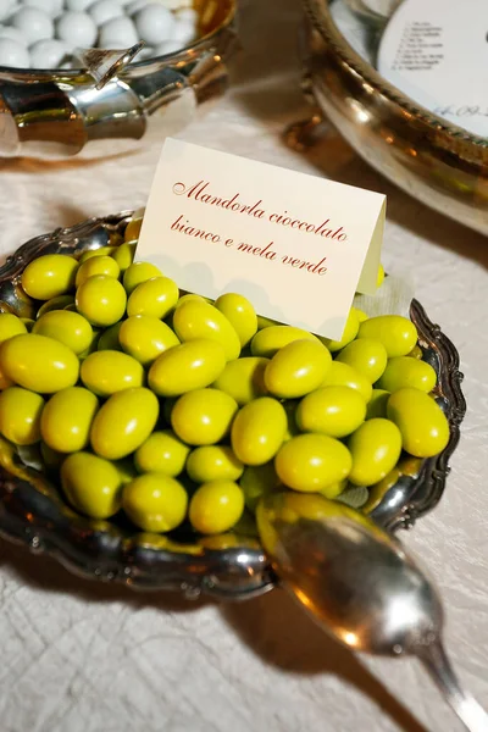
depth at the shiny green candy at 187,367 ... 35.5 cm
depth at the cream place card ... 40.0 cm
z offset the point at 373,83 from the point at 250,286 ... 6.7 cm
range to the point at 416,432 ... 35.6 cm
sensor-to-point at 138,305 distance ... 38.5 cm
the cream place card at 264,234 to the point at 373,83 dist ... 11.4 cm
